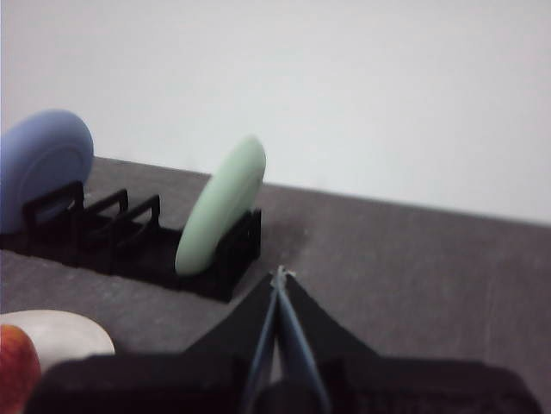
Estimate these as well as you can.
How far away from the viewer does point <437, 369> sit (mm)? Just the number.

57

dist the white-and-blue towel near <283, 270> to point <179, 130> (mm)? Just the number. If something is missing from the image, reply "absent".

absent

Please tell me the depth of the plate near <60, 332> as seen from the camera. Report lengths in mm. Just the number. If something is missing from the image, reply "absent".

401

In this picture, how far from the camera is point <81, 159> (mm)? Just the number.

586

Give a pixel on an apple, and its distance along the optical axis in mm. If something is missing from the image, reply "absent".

<15, 366>, 310 millimeters

